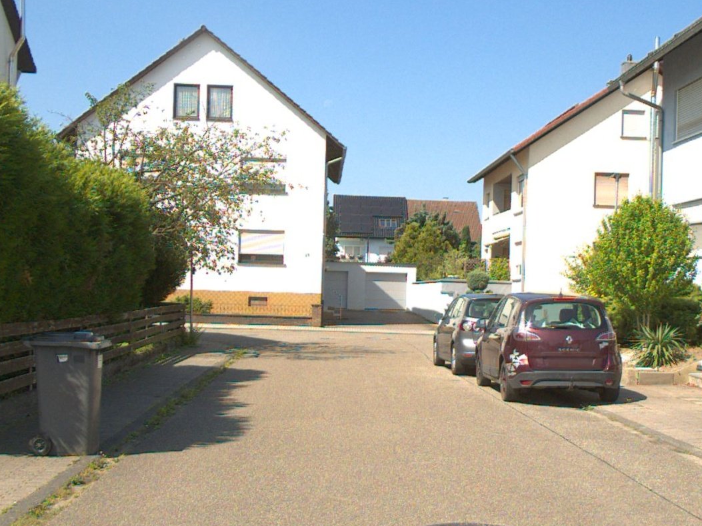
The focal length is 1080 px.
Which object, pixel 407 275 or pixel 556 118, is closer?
pixel 556 118

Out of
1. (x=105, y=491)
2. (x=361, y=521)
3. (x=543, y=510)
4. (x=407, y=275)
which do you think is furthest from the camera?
(x=407, y=275)

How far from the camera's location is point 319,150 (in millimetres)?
44295

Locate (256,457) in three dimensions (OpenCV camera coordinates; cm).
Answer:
(-87, 171, 988)

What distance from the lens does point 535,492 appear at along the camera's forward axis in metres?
8.40

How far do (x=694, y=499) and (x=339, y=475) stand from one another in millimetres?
2884

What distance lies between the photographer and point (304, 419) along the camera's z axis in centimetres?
1305

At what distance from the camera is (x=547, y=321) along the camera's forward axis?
16.2 metres

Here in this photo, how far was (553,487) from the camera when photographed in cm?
873

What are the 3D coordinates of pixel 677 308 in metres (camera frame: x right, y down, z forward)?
(6.71, 0.89, 21.94)

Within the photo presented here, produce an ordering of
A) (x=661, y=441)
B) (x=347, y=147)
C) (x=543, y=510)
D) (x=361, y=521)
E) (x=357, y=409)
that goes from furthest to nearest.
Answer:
(x=347, y=147), (x=357, y=409), (x=661, y=441), (x=543, y=510), (x=361, y=521)

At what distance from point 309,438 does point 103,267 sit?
577cm

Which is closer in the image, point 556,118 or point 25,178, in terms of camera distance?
point 25,178

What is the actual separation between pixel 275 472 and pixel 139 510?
1740 millimetres

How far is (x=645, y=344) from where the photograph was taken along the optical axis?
66.6ft

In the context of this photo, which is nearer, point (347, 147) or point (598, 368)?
point (598, 368)

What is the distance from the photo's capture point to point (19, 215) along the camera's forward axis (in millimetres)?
11068

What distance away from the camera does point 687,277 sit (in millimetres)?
21219

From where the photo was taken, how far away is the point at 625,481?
9.19m

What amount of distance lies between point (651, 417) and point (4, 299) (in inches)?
323

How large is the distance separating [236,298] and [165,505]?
120 feet

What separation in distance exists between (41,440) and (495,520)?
14.7ft

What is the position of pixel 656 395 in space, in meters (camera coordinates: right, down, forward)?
(4.77, 1.98, 16.68)
